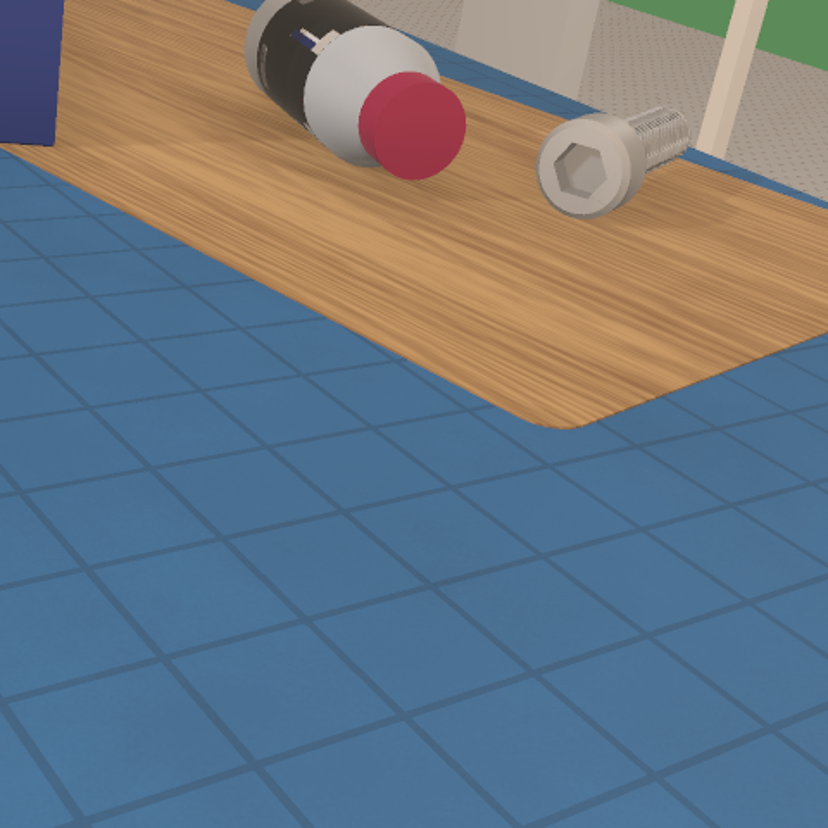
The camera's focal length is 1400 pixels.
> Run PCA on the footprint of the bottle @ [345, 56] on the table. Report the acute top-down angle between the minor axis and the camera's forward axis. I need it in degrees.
66°
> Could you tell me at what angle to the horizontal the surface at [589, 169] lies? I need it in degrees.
90°
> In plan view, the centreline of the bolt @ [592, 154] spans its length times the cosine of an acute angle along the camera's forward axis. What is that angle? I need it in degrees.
24°
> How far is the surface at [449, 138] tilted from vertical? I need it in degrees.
0°
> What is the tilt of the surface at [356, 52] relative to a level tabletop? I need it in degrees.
42°
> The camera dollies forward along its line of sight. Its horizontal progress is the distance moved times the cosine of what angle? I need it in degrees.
25°
